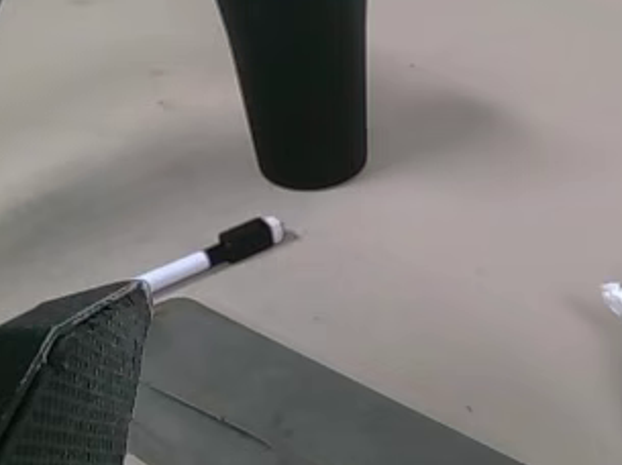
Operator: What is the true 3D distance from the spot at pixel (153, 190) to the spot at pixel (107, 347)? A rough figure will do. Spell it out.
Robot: Fourteen inches
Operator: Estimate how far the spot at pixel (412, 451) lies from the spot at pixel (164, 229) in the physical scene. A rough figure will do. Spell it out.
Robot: Eight inches
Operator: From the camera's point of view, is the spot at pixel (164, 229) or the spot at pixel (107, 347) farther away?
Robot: The spot at pixel (164, 229)
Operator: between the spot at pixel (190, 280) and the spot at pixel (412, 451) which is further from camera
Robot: The spot at pixel (190, 280)
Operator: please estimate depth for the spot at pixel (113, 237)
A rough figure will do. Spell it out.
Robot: Sixteen inches
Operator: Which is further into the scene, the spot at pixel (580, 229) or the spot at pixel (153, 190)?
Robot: The spot at pixel (153, 190)
